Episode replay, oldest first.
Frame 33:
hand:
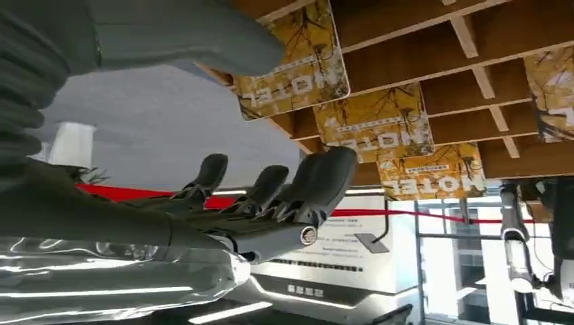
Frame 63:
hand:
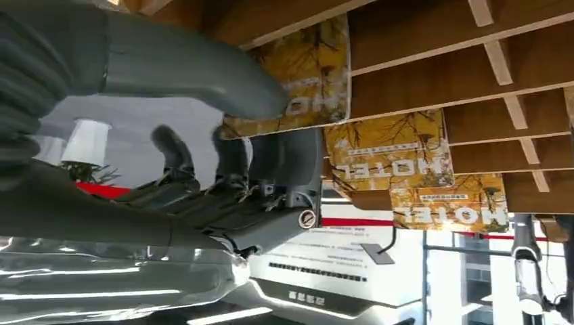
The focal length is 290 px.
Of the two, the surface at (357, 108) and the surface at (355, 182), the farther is the surface at (355, 182).
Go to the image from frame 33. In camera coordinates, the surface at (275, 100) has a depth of 143 millimetres.
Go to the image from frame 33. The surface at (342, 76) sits 130 millimetres from the camera.
